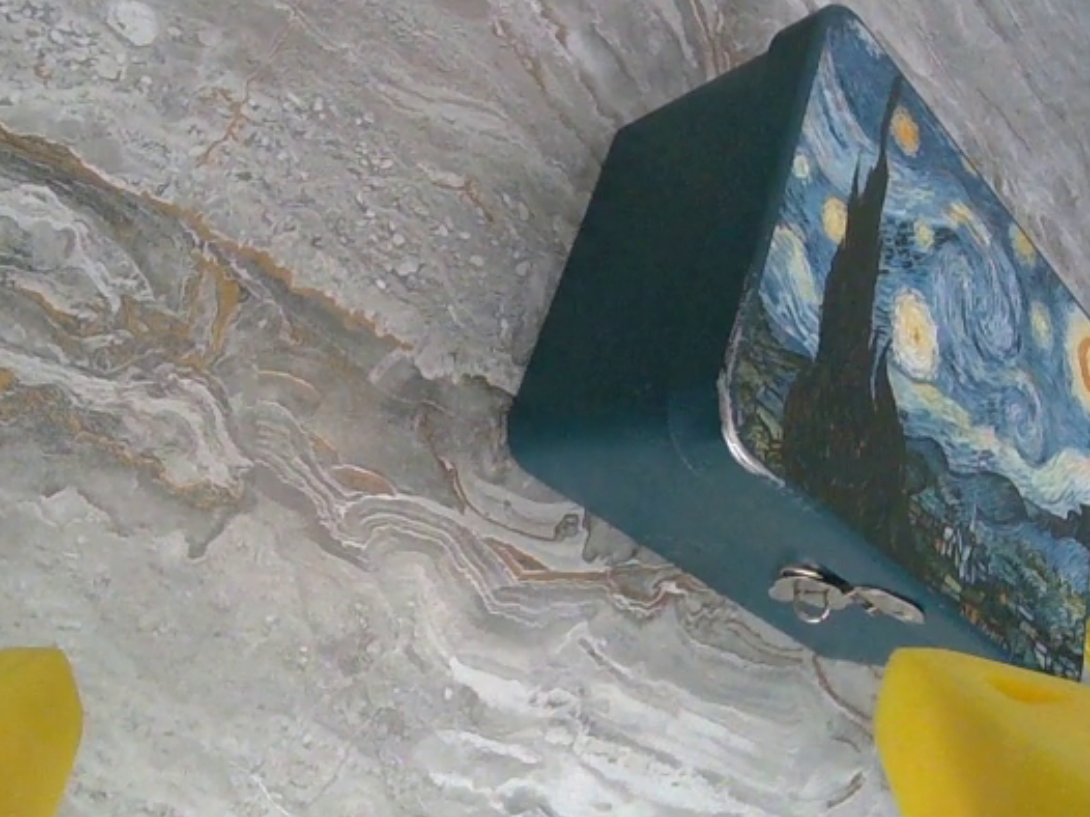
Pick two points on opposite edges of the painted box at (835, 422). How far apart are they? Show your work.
Actual size ≈ 14.3 cm
Edges: (728, 597), (985, 182)
Size in the image = √((985 − 728)² + (597 − 182)²) = 488 px
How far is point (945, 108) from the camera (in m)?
0.397
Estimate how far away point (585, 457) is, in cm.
19.6
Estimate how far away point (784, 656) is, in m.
0.276
